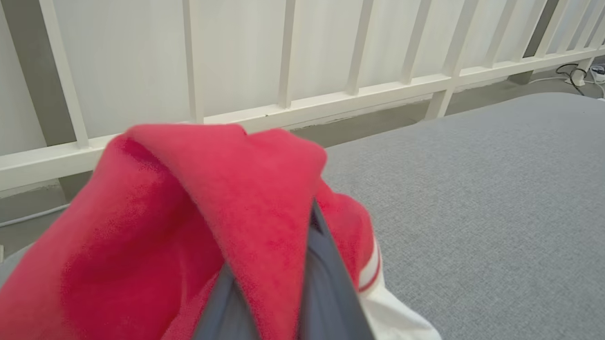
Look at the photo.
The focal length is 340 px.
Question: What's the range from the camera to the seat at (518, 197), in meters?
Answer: 0.333 m.

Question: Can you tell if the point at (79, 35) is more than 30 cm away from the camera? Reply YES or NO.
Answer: YES

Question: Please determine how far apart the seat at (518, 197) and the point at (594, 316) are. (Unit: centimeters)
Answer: Close to 12.1 cm.

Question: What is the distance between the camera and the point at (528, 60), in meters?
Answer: Its depth is about 1.272 m.

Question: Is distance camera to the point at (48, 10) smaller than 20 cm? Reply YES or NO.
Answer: NO

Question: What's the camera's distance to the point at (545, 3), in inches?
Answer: About 45.4 in.

